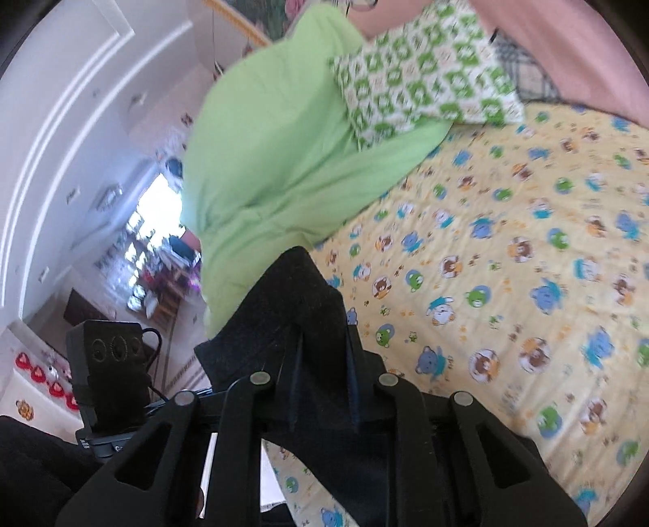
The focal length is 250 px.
Work out how far pixel (183, 313) is from the camera's viewpoint. Answer in centimeters. -> 344.1
Find the green blanket and give the pixel. If it isn't there, say "n/a". -> (284, 162)
